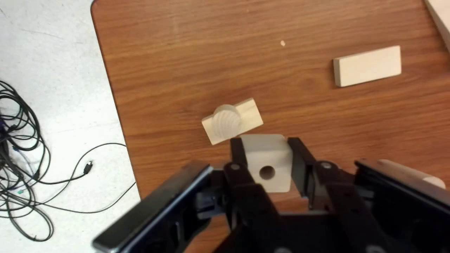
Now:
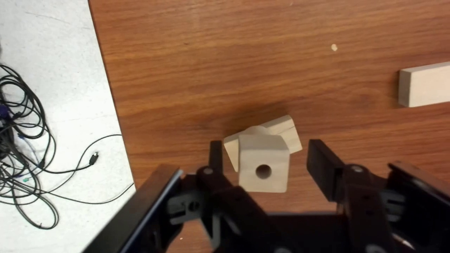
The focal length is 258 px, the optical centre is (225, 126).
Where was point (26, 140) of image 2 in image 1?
[20, 152]
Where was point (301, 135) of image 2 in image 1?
[262, 113]
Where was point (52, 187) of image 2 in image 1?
[47, 198]
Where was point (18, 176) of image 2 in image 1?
[13, 188]
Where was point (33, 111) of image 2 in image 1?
[28, 123]
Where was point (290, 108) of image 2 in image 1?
[253, 92]
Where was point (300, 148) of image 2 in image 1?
[261, 123]
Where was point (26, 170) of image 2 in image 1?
[21, 182]
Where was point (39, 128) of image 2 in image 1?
[34, 139]
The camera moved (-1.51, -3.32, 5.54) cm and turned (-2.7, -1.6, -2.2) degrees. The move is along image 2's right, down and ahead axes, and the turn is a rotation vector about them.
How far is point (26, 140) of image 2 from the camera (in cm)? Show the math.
In image 1: (20, 152)
Lens distortion: small
With the camera's turn undone = (20, 152) rotated by (2.7, 1.6, 2.2) degrees = (31, 132)
Shift in y = 132 − 140 = -8 px, too small to triangulate
Estimated depth ≈ 105.4 cm
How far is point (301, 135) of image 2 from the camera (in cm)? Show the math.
In image 1: (262, 113)
Lens distortion: small
With the camera's turn undone = (262, 113) rotated by (2.7, 1.6, 2.2) degrees = (270, 102)
Shift in y = 102 − 135 = -33 px
Pixels from centre = 102 − 126 = -24 px
Depth = (focal length × move down − pixels from centre × move ahead) / shift = (258 × (-3.32) − (-24) × 5.54) / (-33) = (-856.56 − (-132.96)) / (-33) = -723.6 / (-33) = 21.9 cm
